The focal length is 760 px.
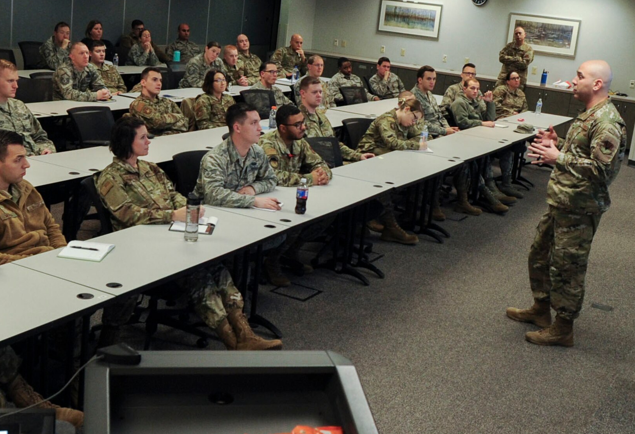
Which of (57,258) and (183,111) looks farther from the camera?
(183,111)

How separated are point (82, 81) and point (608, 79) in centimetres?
502

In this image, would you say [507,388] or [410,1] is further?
[410,1]

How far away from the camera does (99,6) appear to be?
10605mm

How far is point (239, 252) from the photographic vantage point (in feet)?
11.4

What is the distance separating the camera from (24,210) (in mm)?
3392

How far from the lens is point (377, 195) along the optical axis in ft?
16.1

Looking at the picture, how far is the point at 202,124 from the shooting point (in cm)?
666

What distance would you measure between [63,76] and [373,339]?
13.6 ft

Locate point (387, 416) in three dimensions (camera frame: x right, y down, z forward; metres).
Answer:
(0.31, 0.89, 3.37)

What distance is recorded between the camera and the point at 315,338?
4.11 metres

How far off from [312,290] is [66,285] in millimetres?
2259

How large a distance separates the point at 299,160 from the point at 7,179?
2.15m

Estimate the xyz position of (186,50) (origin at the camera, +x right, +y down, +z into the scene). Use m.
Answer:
(-1.99, -2.53, 11.55)

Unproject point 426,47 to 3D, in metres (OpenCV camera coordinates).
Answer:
(1.91, -2.99, 13.45)

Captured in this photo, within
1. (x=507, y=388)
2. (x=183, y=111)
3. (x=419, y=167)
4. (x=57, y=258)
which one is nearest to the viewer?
(x=57, y=258)

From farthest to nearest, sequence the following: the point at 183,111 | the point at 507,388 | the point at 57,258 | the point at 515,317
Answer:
1. the point at 183,111
2. the point at 515,317
3. the point at 507,388
4. the point at 57,258

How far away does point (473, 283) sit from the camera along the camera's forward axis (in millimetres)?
5289

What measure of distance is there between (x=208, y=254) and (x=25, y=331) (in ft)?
3.46

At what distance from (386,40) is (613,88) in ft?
13.1

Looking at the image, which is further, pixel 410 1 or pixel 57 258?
pixel 410 1

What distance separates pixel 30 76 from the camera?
7.55 meters

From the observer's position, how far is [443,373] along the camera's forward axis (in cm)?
386
